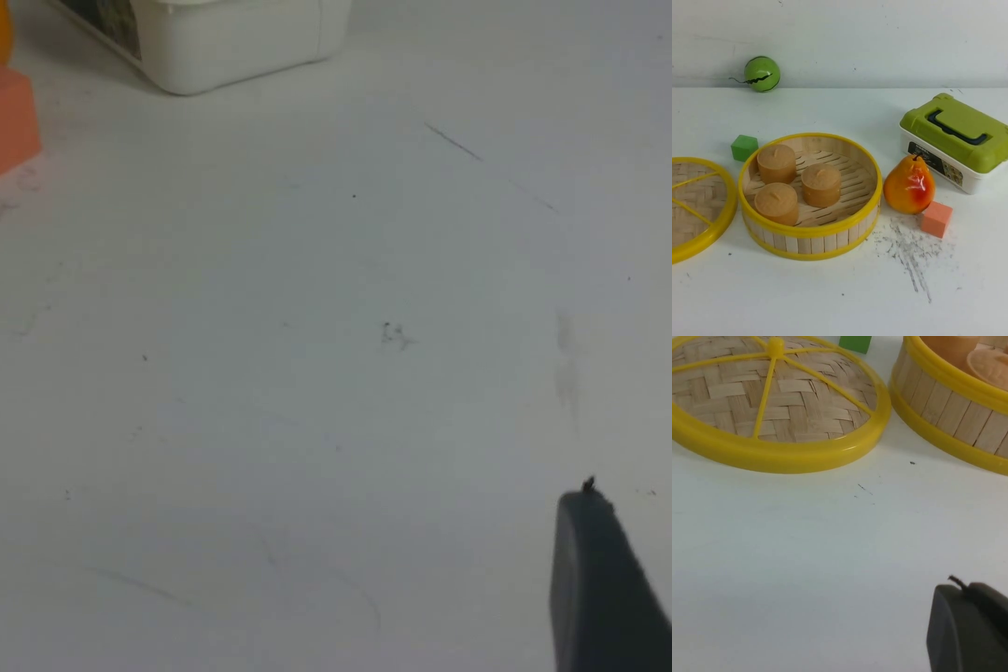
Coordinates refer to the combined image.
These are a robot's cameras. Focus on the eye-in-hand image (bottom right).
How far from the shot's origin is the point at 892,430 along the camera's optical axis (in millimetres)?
396

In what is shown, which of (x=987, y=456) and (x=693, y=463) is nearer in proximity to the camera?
(x=693, y=463)

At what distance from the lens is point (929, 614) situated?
9.98 inches

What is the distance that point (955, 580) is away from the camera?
27.4cm

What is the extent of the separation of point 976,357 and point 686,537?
0.28 metres

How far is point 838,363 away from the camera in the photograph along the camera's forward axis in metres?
0.40

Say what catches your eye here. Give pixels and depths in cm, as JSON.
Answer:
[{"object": "basket", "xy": [985, 429], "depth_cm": 36.2}, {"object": "lid", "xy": [766, 406], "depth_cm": 32.4}]

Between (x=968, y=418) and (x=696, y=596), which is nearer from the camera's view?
(x=696, y=596)

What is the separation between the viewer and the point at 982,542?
0.31m

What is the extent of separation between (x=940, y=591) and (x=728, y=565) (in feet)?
0.53

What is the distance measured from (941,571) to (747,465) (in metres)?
0.15

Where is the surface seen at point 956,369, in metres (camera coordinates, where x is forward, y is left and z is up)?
(0.354, -0.093, 0.108)

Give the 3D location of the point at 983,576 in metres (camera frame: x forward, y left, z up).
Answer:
(0.286, -0.093, -0.047)

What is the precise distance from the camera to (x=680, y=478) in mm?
288

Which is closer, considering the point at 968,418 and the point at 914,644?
the point at 914,644

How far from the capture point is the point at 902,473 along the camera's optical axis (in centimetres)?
35.0

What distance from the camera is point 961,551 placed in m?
0.30

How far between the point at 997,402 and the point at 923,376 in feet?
0.22
